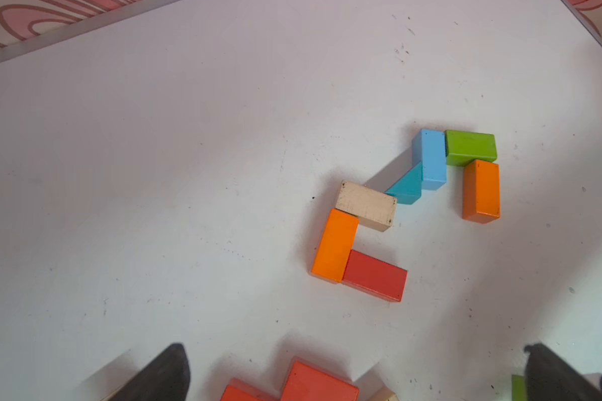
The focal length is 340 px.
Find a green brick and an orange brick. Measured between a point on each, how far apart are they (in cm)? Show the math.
Green brick: pixel (468, 146), depth ≈ 37.9 cm
Orange brick: pixel (482, 178), depth ≈ 36.9 cm
Offset in the image plane ≈ 3.5 cm
Depth offset = 37.9 − 36.9 = 1.0 cm
Straight-line distance = √(offset in the image plane² + depth offset²) = √(3.5² + 1.0²) = 3.6 cm
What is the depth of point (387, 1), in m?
0.466
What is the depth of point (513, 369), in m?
0.335
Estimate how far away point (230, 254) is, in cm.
31.8
